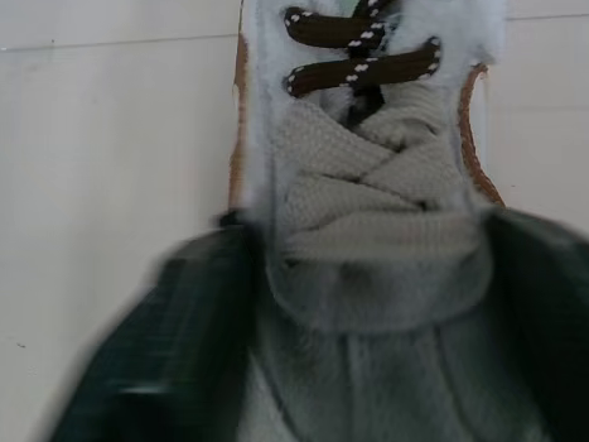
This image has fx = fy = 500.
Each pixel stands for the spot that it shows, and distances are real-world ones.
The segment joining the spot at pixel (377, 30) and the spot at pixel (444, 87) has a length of 1.8 cm.
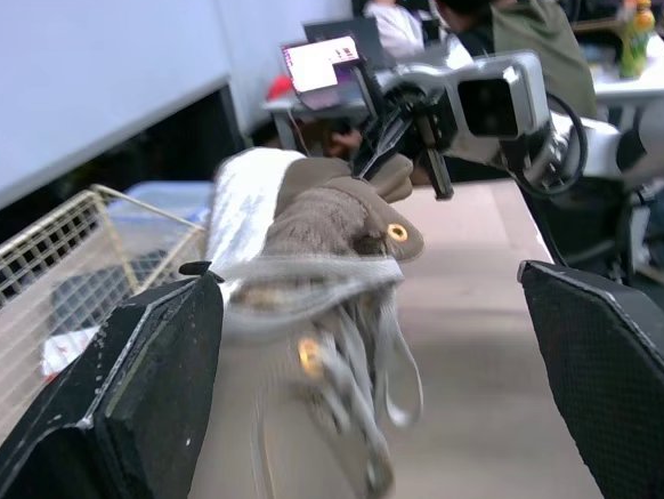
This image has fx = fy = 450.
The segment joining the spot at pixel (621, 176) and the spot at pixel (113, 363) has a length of 45.0 cm.
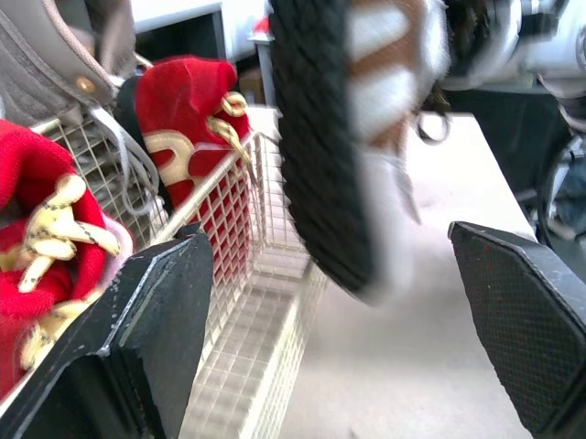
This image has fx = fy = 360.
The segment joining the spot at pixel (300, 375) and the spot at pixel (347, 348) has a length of 4.2 cm.
